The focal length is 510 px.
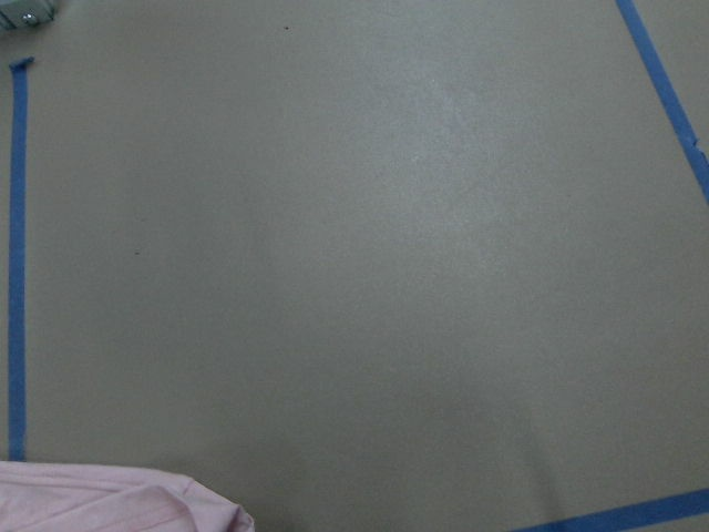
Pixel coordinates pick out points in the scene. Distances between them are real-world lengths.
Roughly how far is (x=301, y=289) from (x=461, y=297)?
0.287 feet

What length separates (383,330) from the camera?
27.4 centimetres

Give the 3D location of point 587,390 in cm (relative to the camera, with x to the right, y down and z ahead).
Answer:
(11.6, 6.3, 25.5)

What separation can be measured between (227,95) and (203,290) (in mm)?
130

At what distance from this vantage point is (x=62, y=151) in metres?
0.328

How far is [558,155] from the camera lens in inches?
11.67

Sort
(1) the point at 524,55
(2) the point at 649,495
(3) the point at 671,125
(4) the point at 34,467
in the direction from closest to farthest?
(2) the point at 649,495, (4) the point at 34,467, (3) the point at 671,125, (1) the point at 524,55

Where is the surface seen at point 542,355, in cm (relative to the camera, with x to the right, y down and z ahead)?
(9.6, 4.7, 26.3)

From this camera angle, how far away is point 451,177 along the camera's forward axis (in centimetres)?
29.8

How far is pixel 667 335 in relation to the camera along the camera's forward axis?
0.854ft

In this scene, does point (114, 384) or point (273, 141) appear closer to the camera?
point (114, 384)

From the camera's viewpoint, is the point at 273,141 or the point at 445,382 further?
the point at 273,141

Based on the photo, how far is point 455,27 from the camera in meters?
0.331

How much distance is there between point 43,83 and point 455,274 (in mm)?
303

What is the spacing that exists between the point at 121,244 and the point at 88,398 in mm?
89

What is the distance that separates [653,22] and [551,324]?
20.6 cm

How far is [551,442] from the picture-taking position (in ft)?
0.819

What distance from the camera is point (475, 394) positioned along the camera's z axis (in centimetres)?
26.0

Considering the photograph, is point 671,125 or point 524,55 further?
point 524,55

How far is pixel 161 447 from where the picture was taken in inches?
10.44

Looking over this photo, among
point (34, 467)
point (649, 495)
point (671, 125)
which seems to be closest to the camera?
point (649, 495)

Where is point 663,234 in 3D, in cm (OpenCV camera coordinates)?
(16.6, -1.6, 27.6)
